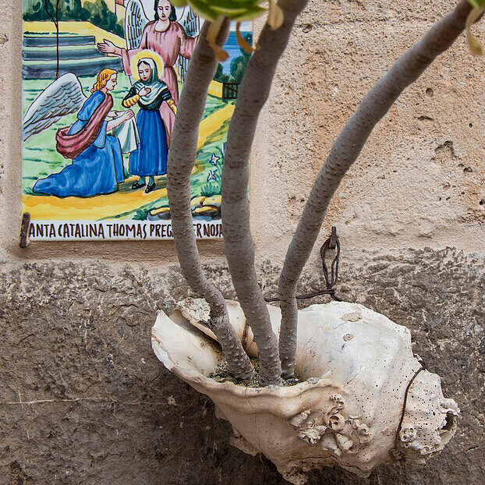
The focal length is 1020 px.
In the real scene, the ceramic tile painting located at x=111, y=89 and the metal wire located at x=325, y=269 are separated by 25.8 centimeters, point to point.
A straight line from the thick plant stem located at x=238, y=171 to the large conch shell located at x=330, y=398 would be 21.3 centimeters long.
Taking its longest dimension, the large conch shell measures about 24.5 centimeters.
